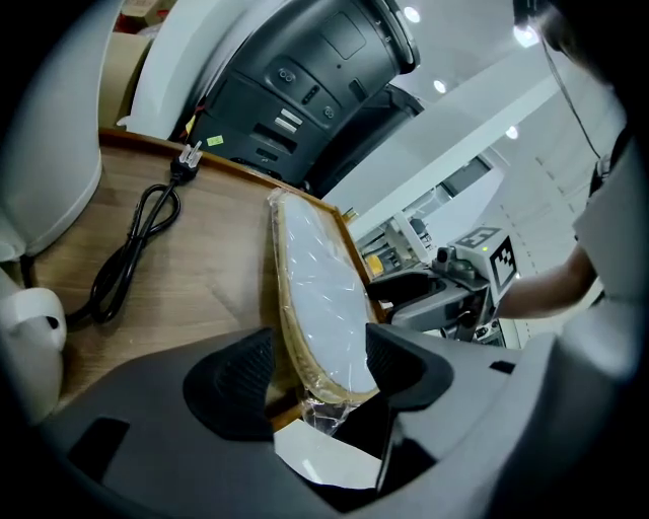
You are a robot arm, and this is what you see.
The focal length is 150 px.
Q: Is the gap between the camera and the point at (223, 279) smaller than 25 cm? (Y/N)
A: Y
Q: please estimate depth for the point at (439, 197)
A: It's roughly 457.2 cm from the lens.
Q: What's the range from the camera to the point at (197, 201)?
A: Maybe 13.6 cm.
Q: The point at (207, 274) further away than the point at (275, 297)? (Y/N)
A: N
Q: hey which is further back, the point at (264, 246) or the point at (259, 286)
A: I'd go with the point at (264, 246).
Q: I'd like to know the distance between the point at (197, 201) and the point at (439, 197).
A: About 656.3 cm.
